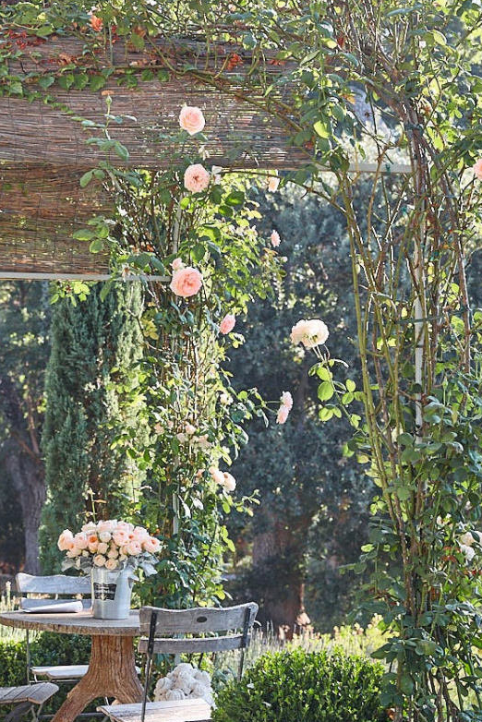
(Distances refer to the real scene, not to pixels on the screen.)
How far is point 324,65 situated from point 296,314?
10.1 meters

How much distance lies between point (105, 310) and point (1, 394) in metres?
9.48

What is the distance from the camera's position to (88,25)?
3924 mm

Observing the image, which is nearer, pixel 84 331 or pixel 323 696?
pixel 323 696

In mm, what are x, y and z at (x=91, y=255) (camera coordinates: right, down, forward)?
(-716, -507, 5572)

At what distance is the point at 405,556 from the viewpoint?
3.53 m

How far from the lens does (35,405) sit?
55.9 feet

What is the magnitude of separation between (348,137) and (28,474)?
1453cm

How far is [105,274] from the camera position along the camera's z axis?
5598 millimetres

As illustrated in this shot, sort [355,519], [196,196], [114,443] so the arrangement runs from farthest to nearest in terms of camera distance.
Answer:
[355,519]
[114,443]
[196,196]

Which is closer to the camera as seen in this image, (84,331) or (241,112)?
(241,112)

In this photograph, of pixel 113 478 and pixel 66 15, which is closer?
pixel 66 15

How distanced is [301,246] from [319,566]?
3677mm

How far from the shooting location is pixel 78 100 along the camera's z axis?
13.0ft

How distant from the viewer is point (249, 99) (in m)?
3.94

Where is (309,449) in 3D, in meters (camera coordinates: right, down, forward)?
(0.79, 1.01, 13.32)

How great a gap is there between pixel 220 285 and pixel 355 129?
2186mm

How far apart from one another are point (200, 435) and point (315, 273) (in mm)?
8262

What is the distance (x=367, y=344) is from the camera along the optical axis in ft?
12.2

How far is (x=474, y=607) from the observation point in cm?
345

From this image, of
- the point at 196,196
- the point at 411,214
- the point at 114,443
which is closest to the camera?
the point at 411,214

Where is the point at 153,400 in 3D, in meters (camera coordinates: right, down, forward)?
(-0.42, 0.19, 5.57)

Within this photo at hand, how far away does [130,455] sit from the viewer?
18.8 ft
